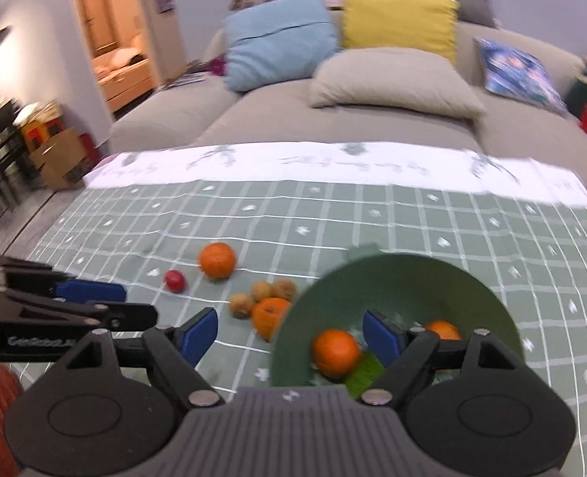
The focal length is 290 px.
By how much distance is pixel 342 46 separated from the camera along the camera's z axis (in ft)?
2.97

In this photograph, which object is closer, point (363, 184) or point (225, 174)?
point (363, 184)

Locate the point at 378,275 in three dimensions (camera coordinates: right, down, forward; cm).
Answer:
(7.5, 3.3, 25.2)

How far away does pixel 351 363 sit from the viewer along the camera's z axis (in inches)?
8.82

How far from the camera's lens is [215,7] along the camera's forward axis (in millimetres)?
1075

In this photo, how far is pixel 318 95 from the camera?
672 millimetres

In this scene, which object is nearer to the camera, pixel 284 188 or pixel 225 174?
pixel 284 188

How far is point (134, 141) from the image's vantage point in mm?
730

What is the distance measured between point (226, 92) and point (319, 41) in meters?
0.38

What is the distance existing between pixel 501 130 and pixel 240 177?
25.14 inches

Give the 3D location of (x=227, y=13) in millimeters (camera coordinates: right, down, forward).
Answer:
(-319, -1095, 1088)

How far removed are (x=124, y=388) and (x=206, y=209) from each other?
42.8 centimetres

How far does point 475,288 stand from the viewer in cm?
21.3

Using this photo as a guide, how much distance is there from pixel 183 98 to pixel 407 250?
809 mm

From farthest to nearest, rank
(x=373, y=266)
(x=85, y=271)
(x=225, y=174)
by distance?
1. (x=225, y=174)
2. (x=85, y=271)
3. (x=373, y=266)

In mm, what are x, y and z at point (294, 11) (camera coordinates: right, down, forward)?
(4, -860, 866)

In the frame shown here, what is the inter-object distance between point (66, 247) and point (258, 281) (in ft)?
1.37

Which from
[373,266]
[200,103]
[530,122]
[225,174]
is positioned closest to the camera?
[373,266]

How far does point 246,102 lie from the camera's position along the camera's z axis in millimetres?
825

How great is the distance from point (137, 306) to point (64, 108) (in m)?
2.42

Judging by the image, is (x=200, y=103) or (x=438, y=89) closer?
(x=438, y=89)

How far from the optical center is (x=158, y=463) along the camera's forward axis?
0.03 metres

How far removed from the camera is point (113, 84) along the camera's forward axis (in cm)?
247.7
